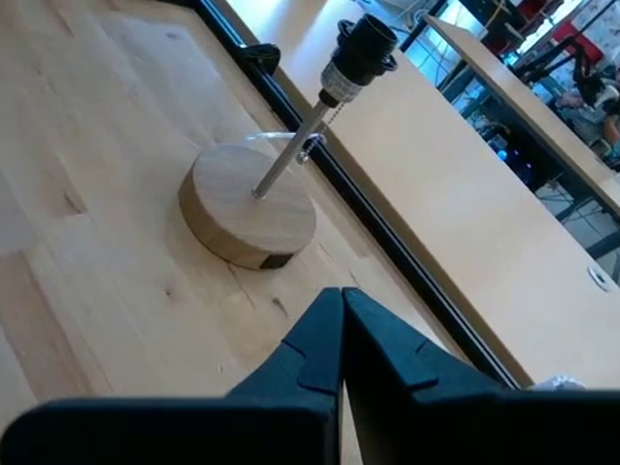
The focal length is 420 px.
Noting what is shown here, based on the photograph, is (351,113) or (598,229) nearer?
(351,113)

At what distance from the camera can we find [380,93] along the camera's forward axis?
0.980m

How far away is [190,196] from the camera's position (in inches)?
15.02

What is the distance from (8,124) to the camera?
1.133 ft

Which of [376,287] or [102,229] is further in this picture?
[376,287]

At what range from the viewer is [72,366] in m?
0.266

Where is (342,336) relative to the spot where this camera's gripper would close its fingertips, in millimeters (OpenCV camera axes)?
(-3, 1, -30)

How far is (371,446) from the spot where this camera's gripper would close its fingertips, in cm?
3.8

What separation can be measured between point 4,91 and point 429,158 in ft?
2.489

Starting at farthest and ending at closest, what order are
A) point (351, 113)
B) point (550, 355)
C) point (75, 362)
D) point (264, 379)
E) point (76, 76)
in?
point (351, 113) → point (550, 355) → point (76, 76) → point (75, 362) → point (264, 379)

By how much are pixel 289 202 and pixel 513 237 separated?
655 mm

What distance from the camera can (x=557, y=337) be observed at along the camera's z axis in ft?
2.391

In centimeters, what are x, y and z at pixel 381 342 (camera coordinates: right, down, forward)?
(1.3, 1.9, 7.4)

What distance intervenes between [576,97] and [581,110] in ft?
0.392

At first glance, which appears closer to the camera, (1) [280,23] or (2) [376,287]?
(2) [376,287]

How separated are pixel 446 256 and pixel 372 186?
0.164 meters

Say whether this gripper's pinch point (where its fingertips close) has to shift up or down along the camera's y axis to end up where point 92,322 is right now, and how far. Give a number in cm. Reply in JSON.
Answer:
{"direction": "down", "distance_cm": 4.4}

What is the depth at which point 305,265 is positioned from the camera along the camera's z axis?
1.469 feet

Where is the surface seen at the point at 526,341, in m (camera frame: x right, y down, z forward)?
(0.340, 0.171, 0.660)

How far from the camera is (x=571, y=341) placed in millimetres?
751

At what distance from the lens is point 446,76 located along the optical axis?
10.099 feet

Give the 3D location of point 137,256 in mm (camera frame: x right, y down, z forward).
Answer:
(-141, 19, 340)

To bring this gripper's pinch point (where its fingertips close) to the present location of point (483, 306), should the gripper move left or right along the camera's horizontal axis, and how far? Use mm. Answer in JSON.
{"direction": "right", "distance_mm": 259}

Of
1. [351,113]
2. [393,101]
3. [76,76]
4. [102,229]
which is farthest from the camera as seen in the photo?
[393,101]

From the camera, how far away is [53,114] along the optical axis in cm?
37.8

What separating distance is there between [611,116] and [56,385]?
130.53 inches

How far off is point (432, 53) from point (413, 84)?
2.494 m
